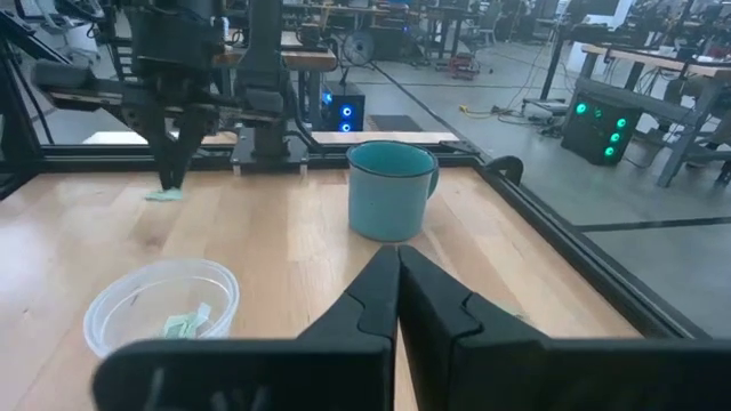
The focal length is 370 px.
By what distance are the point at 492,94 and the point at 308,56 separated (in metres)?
3.190

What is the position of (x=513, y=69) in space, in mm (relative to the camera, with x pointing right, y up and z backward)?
(1878, 1716, -4641)

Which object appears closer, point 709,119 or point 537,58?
point 709,119

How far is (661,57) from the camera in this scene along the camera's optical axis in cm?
277.6

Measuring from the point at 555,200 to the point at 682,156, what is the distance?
3.771 feet

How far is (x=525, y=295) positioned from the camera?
39.5 cm

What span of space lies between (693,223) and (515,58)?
3016 mm

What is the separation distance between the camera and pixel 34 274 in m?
0.374

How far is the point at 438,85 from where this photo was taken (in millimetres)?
4581

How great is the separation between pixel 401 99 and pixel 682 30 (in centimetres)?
243.0

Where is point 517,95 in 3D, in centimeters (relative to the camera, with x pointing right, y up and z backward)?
(177.7, 127.3, -426.5)

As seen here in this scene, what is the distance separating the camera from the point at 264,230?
471 millimetres

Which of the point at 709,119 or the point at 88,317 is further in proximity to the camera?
the point at 709,119

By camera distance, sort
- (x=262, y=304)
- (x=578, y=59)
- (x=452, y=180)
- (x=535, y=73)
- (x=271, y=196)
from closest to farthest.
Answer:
1. (x=262, y=304)
2. (x=271, y=196)
3. (x=452, y=180)
4. (x=578, y=59)
5. (x=535, y=73)

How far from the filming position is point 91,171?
57.6 cm

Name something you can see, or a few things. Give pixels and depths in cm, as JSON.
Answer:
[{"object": "cup", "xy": [160, 301], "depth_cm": 32.5}]

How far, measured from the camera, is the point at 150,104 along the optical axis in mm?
297

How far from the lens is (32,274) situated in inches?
14.73
